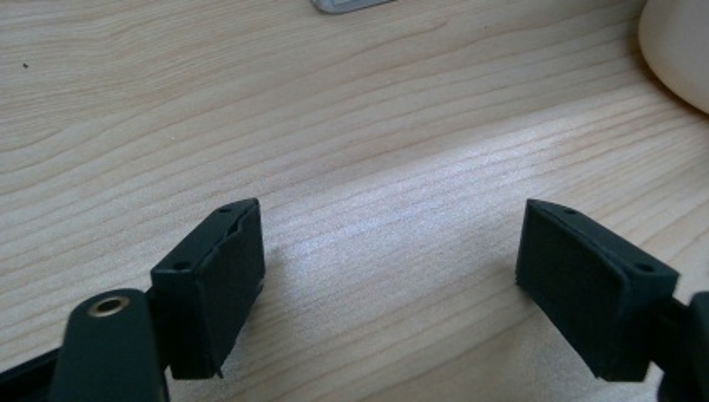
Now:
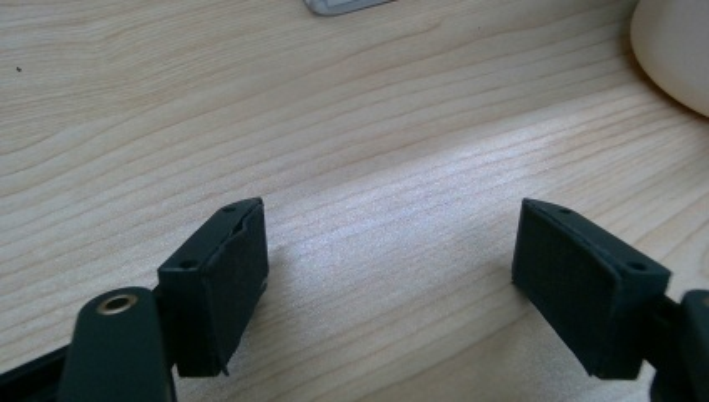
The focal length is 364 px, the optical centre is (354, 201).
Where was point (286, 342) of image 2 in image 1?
[292, 340]
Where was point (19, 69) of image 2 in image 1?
[25, 66]
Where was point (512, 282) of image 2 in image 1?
[517, 282]
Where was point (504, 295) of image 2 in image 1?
[510, 295]
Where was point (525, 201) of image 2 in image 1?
[530, 202]
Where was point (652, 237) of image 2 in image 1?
[660, 237]
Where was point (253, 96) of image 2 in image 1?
[259, 93]
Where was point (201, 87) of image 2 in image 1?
[207, 85]
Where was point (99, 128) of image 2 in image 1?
[105, 124]
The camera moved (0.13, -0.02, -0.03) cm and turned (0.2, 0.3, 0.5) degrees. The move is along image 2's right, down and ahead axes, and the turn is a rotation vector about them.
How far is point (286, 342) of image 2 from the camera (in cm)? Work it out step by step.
Same point in image 1: (292, 340)
Lens distortion: small
Without the rotation = (292, 340) rotated by (-0.2, -0.3, -0.5) degrees = (291, 342)
Parallax in x = 291 − 286 = 5 px, too small to triangulate
Depth by eye ≈ 9.6 cm
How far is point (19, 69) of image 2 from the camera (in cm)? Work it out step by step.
Same point in image 1: (25, 66)
Lens distortion: small
Without the rotation = (25, 66) rotated by (-0.2, -0.3, -0.5) degrees = (21, 70)
Parallax in x = 21 − 19 = 2 px, too small to triangulate
Depth by eye ≈ 14.7 cm
